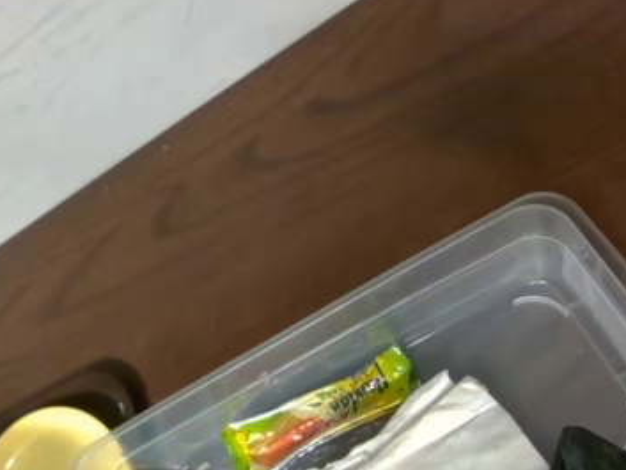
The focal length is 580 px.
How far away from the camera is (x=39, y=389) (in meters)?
0.488

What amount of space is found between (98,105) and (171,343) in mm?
212

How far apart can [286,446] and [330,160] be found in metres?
0.217

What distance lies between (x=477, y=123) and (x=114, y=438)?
325mm

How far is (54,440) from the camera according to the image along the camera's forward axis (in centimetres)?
45.6

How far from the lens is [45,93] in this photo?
0.453 meters

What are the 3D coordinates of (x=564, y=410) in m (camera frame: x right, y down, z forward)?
(0.140, 0.099, 0.330)

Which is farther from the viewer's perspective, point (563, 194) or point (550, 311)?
point (563, 194)

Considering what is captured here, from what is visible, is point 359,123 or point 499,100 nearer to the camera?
point 499,100

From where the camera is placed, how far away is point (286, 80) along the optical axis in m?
0.499

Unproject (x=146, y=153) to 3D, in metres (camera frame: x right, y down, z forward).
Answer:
(-0.158, -0.077, 0.535)

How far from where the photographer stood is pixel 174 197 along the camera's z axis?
0.504m

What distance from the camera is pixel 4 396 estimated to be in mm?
503

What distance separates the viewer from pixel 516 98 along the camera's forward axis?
1.360 ft

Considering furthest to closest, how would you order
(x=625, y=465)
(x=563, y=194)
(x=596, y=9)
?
(x=596, y=9) > (x=563, y=194) > (x=625, y=465)

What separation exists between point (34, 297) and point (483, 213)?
411mm

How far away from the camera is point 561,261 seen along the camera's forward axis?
35.5cm

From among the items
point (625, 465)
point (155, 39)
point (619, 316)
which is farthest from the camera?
point (155, 39)

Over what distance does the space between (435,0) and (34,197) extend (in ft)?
1.316

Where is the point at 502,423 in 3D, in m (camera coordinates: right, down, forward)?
(0.104, 0.104, 0.322)

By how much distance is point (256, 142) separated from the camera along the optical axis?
0.489m

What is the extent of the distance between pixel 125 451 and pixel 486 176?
0.308 m

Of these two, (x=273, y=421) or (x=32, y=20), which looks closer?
(x=273, y=421)
